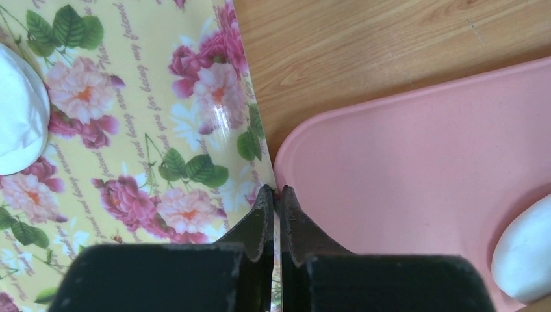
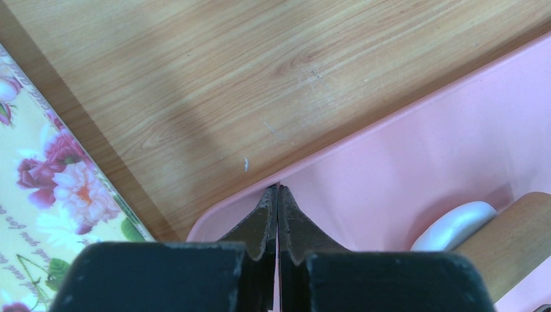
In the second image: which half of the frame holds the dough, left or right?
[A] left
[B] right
[B]
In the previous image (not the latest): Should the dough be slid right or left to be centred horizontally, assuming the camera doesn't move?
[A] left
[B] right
[B]
